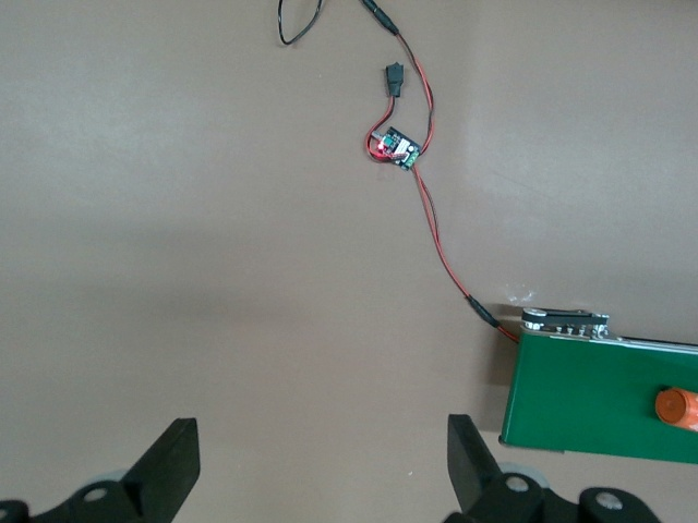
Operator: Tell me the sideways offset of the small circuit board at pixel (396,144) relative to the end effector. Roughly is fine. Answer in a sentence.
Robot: Seen from the wrist camera, the small circuit board is offset from the fingertips by 65 millimetres right.
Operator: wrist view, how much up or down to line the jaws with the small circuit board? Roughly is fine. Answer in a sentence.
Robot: Aligning the fingers with the small circuit board, as seen in the wrist camera, takes a vertical move of 182 millimetres up.
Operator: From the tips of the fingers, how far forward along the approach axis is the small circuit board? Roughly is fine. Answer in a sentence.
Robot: Counting only the direction the gripper points, the small circuit board is ahead of the jaw tips by 382 millimetres.
